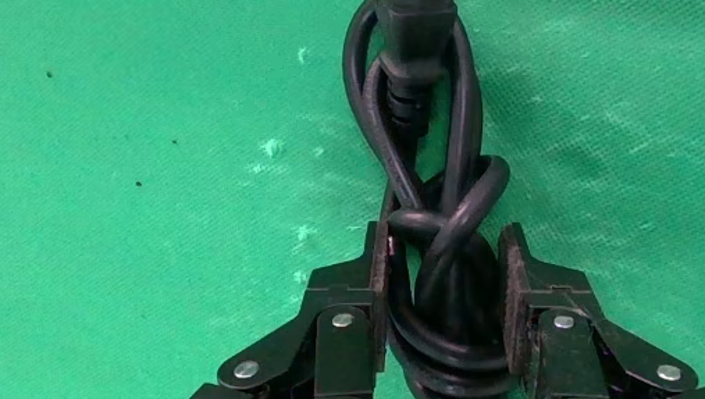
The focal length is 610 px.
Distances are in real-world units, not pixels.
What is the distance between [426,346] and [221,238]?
82 millimetres

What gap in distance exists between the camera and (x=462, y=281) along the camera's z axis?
0.499 ft

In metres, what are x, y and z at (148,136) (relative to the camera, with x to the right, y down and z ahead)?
(-0.064, -0.019, 0.200)

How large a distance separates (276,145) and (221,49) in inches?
1.27

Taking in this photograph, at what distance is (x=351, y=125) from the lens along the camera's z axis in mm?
182

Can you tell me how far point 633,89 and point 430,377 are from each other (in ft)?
0.307

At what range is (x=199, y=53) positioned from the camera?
0.190m

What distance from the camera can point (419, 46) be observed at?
146 mm

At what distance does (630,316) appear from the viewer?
0.554 ft

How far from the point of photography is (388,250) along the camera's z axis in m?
0.153

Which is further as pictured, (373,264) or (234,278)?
(234,278)

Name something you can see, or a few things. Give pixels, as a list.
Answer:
- power cord (433, 150)

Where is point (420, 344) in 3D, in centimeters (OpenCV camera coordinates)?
(1.7, 3.7, 15.0)

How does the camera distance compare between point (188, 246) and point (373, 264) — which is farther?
point (188, 246)

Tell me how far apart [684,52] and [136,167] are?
0.544 ft

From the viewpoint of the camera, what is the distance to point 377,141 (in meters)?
0.160

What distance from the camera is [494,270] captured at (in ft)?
0.516
